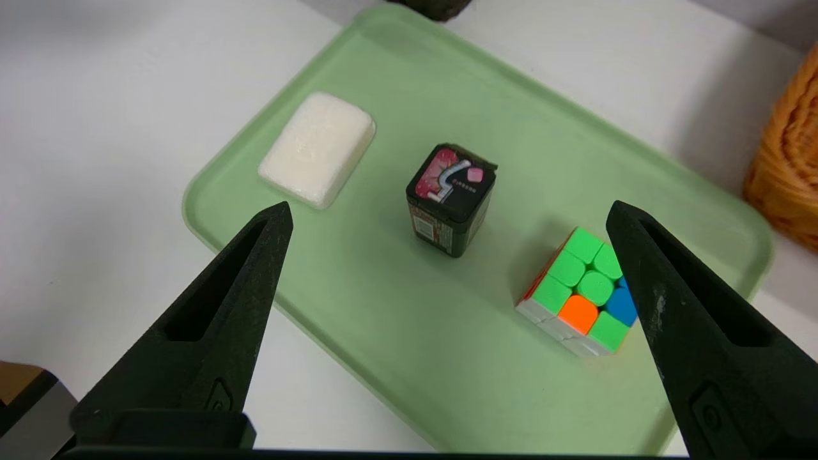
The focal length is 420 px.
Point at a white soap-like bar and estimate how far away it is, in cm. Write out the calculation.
Pixel: (317, 148)
Edges: (289, 193), (348, 103)
Apparent span = √((348 - 289)² + (193 - 103)²) = 108 px
Physical span ≈ 8.6 cm
Depth = focal length × physical span / apparent span = 420 × 8.6 / 108 = 33.4 cm
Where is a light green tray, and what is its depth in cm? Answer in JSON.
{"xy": [415, 358], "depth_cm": 29.0}
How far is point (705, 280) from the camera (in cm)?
8.6
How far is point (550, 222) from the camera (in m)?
0.32
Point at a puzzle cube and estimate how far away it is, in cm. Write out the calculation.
Pixel: (581, 291)
Edges: (545, 265), (631, 326)
Apparent span = √((631 - 545)² + (326 - 265)²) = 105 px
Physical span ≈ 5.8 cm
Depth = focal length × physical span / apparent span = 420 × 5.8 / 105 = 23.2 cm
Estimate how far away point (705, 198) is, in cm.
31.0
